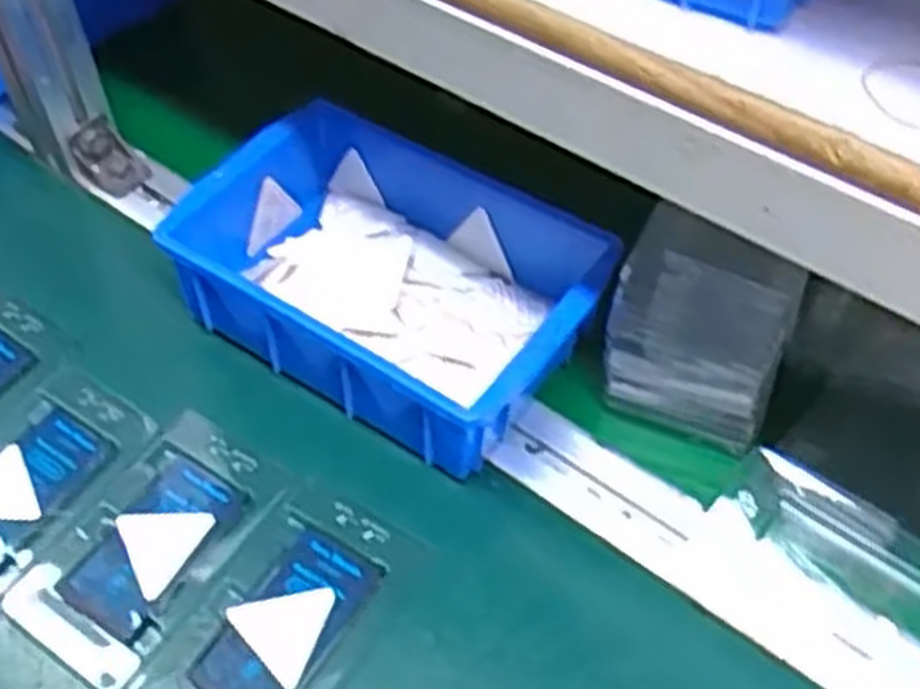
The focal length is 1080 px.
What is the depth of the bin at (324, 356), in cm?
55.8
